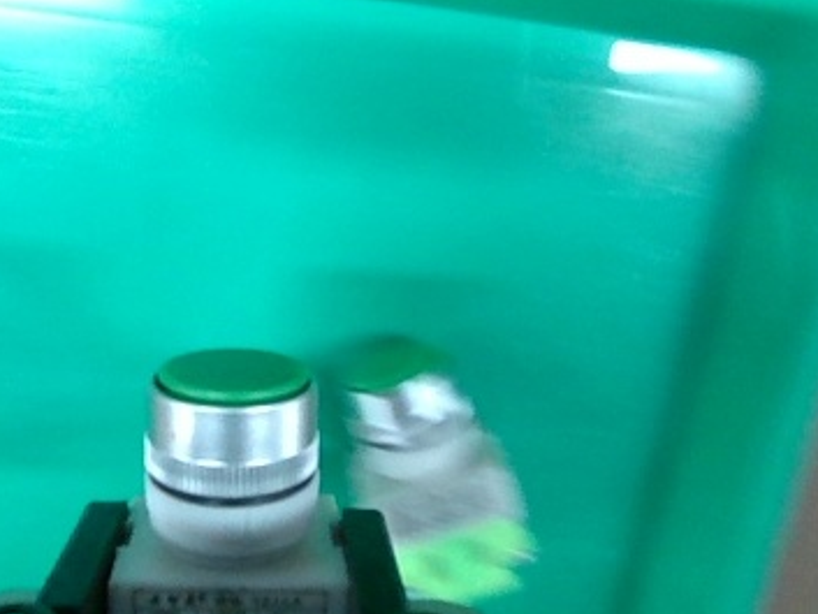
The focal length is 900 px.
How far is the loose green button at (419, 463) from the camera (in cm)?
22.7
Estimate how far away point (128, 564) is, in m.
0.138
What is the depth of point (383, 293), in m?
0.239
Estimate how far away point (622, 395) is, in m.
0.249
